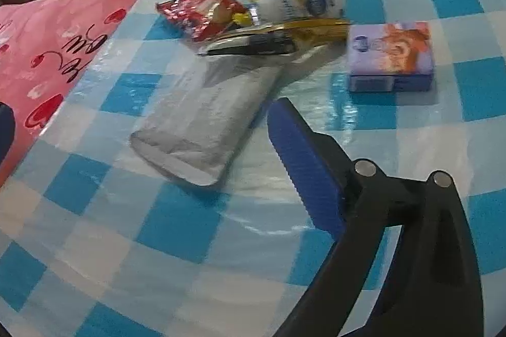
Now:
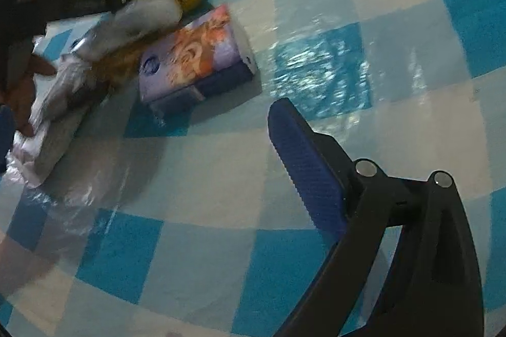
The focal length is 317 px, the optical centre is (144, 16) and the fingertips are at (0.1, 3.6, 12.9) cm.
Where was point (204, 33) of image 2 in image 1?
[412, 38]
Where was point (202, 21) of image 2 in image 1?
[409, 27]
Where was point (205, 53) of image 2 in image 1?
[411, 55]
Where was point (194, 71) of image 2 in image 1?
[400, 66]
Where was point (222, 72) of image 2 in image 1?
[419, 77]
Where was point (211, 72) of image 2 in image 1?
[412, 73]
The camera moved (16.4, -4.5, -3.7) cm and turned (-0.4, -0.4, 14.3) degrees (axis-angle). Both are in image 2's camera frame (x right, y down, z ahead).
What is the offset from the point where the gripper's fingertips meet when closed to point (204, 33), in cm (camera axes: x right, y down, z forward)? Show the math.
Same point in image 1: (412, 38)
Lens distortion: too large to triangulate
Depth ~ 20.9 cm
Right of the camera = (x - centre x) * depth / focal length = (204 - 144) * 20.9 / 317 = 4.0 cm
Down from the camera = (y - centre y) * depth / focal length = (33 - 16) * 20.9 / 317 = 1.1 cm
Offset = (right, down, depth) - fingertips = (4.0, 1.1, 20.9) - (0.1, 3.6, 12.9) = (3.9, -2.5, 8.0) cm
Is that point where the fingertips would close? no
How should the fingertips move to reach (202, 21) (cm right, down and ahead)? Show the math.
Same point in image 1: (409, 27)
Lens distortion: too large to triangulate
Depth ~ 21.8 cm
Right of the camera = (x - centre x) * depth / focal length = (202 - 144) * 21.8 / 317 = 4.0 cm
Down from the camera = (y - centre y) * depth / focal length = (21 - 16) * 21.8 / 317 = 0.3 cm
Offset = (right, down, depth) - fingertips = (4.0, 0.3, 21.8) - (0.1, 3.6, 12.9) = (3.9, -3.3, 8.9) cm
Is that point where the fingertips would close? no
